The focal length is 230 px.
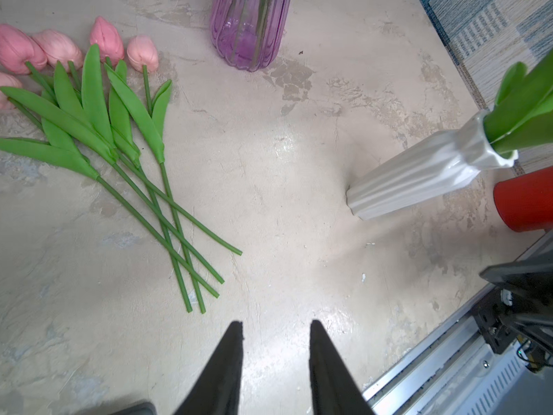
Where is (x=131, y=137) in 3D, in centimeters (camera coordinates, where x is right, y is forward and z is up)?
(-16.6, 26.6, 7.6)

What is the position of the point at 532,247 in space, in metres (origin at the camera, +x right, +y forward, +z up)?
(0.545, 0.491, -0.078)

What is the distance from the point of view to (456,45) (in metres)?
0.630

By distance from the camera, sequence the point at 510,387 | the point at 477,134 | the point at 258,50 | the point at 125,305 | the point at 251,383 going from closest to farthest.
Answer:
the point at 251,383
the point at 477,134
the point at 125,305
the point at 258,50
the point at 510,387

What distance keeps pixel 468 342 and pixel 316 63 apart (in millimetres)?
504

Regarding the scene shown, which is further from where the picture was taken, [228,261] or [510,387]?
[510,387]

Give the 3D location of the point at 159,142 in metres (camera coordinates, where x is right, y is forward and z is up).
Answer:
(-0.138, 0.273, 0.072)

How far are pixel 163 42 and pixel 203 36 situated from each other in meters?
0.060

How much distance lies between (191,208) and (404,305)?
0.328 m

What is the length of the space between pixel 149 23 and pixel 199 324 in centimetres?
38.3

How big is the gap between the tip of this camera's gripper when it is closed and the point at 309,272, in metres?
0.218

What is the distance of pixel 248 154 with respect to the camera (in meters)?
0.323

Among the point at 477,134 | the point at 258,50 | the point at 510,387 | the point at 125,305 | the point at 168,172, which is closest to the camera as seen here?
the point at 477,134

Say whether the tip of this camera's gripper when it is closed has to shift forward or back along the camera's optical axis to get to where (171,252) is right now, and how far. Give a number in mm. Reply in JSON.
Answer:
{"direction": "forward", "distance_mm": 158}

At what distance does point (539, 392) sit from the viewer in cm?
38.6

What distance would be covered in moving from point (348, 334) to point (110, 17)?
50.6cm

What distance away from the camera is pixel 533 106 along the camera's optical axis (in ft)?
0.529

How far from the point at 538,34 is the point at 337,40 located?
0.463m

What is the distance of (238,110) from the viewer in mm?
336

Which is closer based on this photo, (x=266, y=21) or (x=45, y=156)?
(x=45, y=156)

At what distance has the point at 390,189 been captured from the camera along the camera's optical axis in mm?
281

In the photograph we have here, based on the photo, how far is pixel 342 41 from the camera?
1.513 ft

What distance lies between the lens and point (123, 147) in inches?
10.27

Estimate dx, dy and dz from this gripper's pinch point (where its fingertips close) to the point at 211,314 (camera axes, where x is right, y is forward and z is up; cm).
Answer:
(-7.2, 16.0, -6.1)

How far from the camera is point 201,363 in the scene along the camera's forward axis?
0.795 feet

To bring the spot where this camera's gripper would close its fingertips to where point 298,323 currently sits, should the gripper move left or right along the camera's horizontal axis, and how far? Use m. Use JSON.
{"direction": "right", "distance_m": 0.026}

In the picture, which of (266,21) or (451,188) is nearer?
(451,188)
